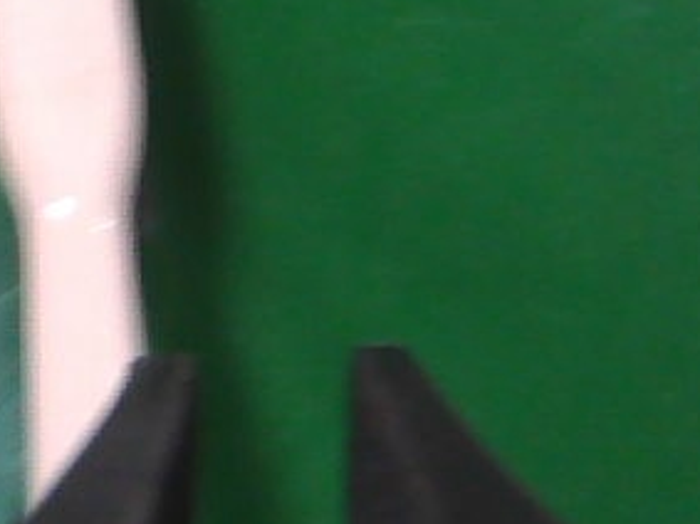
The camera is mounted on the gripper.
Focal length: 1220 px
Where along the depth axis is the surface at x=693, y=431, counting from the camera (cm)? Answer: 33.2 cm.
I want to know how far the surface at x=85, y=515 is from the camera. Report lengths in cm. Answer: 8.8 cm.
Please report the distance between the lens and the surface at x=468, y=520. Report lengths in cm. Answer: 8.7 cm.
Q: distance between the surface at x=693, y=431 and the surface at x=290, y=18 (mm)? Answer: 164 mm.
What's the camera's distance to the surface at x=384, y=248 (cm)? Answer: 34.7 cm.
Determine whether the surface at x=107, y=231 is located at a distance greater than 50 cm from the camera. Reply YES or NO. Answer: NO.
